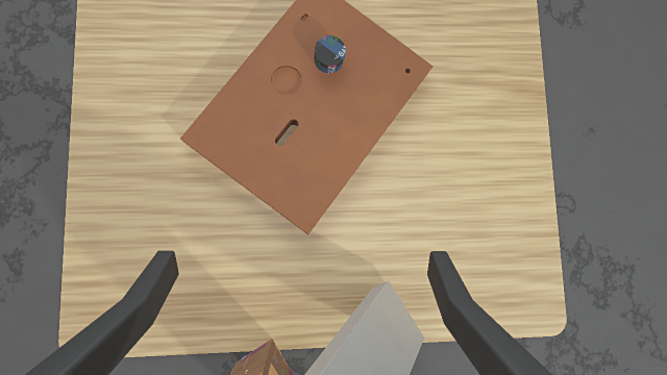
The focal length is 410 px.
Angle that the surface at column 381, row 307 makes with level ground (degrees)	55
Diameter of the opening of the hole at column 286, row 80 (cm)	2.6
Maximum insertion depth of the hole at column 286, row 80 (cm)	0.3
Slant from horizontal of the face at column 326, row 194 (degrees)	0
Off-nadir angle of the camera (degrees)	9
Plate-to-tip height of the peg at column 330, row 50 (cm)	1.6
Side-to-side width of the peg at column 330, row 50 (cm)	2.5
